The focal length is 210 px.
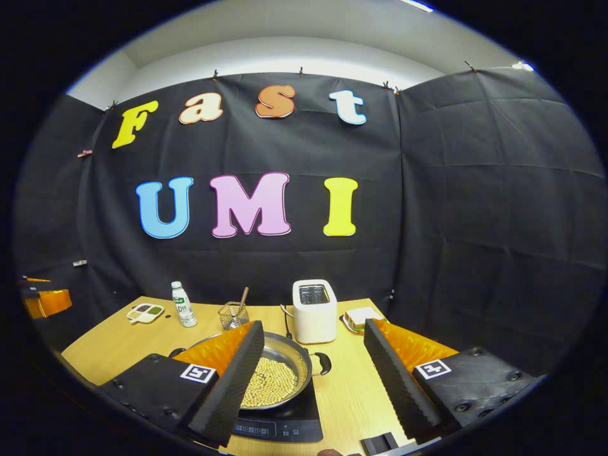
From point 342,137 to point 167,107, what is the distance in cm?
101.9

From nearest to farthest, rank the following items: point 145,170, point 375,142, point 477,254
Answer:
point 477,254, point 145,170, point 375,142

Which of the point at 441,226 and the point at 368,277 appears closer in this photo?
the point at 441,226

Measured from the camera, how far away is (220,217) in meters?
0.884

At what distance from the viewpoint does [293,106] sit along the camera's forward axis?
2.894 ft

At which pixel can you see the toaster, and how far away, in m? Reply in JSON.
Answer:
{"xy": [313, 311], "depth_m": 0.504}

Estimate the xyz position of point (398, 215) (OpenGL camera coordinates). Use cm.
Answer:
(51.4, 8.3, -101.9)

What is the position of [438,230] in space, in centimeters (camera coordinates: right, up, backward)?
(63.6, -1.1, -80.9)

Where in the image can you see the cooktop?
(285, 424)

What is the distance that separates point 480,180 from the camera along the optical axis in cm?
59.2

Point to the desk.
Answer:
[348,399]

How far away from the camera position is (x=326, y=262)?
3.216ft

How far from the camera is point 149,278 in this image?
2.762ft

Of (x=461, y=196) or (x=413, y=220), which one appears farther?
(x=413, y=220)

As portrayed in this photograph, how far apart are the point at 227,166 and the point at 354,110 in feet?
2.548

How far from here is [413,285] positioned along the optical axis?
0.919 meters

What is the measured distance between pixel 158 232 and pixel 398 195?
4.197 ft

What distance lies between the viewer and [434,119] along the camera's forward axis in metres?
0.773

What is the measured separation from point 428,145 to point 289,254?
0.969 meters

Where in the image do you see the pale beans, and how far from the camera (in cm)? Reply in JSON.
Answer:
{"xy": [269, 383], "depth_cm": 30.4}

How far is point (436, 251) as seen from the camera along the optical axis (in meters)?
0.810
